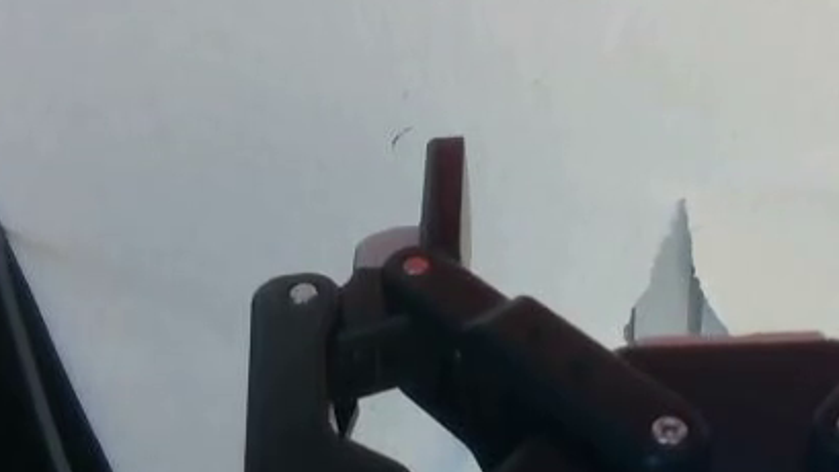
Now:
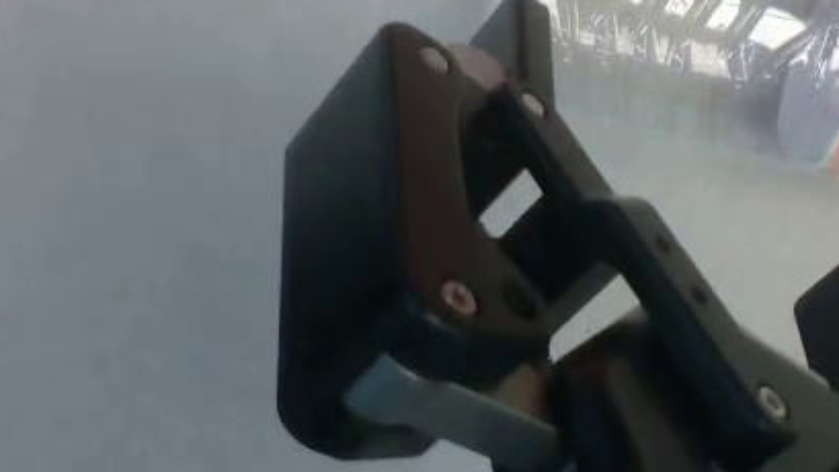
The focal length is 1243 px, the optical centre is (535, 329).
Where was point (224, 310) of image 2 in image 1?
[248, 89]
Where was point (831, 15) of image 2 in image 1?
out of view
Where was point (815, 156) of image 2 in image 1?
out of view
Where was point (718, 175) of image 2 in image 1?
out of view
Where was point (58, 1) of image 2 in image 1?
out of view
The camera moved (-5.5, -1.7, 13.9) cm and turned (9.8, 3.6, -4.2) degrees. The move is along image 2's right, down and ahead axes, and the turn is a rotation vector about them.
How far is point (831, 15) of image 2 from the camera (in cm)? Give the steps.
Same point in image 1: out of view, so can't triangulate
Depth by eye ~ 36.8 cm
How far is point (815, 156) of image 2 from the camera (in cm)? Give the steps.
Same point in image 1: out of view, so can't triangulate
Depth by eye ~ 38.8 cm
